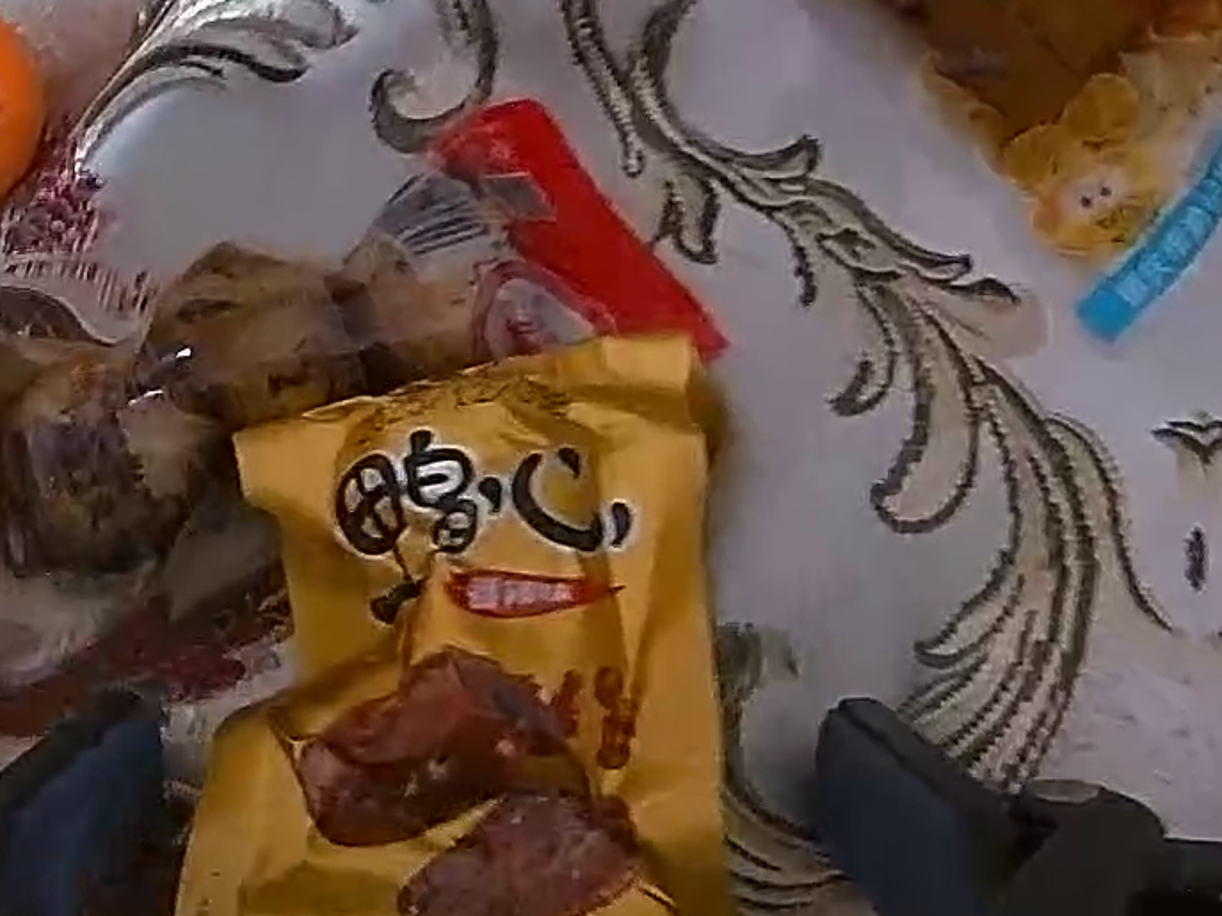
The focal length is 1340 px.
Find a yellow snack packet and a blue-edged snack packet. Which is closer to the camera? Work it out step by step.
Yellow snack packet: at (456, 865), depth: about 12.6 cm
Blue-edged snack packet: at (1117, 15), depth: about 18.0 cm
Compare the depths: 12.6 < 18.0
Closer: yellow snack packet
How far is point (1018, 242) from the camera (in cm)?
19.3
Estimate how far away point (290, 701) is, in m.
0.14
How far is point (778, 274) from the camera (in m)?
0.19
